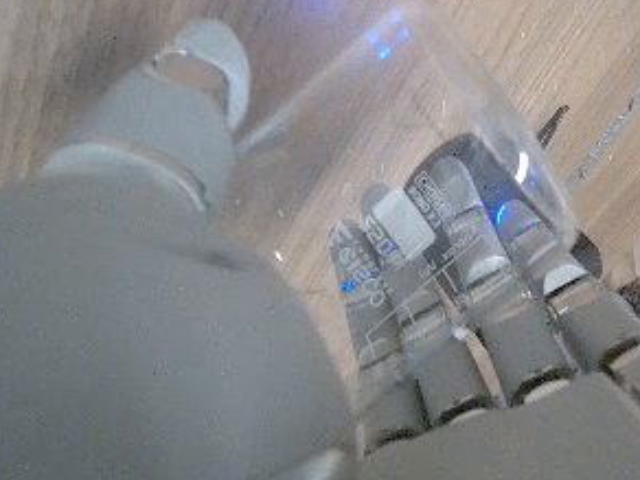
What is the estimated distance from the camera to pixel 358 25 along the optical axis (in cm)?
20.9

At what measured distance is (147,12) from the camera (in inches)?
7.07

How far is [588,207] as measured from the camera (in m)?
0.410

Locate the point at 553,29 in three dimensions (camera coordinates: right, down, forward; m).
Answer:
(0.126, -0.106, 0.252)

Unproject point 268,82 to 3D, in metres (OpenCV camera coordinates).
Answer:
(-0.017, -0.056, 0.210)

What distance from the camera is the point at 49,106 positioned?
188 millimetres

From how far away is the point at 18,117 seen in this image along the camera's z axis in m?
0.187

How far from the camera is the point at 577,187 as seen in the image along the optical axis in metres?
0.378

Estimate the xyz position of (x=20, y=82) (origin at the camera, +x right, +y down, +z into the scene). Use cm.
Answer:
(-8.4, -4.2, 18.1)

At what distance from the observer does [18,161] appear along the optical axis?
196 mm

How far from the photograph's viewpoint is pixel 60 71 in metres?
0.182

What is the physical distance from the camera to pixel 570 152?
0.338 meters
